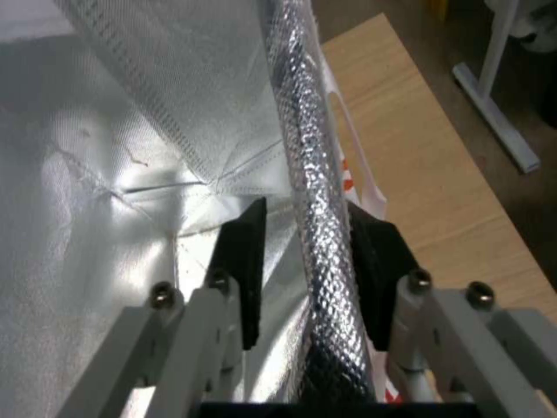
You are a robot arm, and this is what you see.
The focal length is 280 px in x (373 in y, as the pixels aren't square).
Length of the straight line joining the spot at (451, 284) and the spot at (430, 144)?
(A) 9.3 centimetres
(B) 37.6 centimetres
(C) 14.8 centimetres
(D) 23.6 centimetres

C

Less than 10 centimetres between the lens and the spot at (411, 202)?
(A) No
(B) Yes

A

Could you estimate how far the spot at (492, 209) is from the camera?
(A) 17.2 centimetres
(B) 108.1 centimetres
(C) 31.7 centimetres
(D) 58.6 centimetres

C

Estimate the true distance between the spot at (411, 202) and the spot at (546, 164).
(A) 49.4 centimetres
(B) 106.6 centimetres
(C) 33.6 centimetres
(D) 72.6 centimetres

B

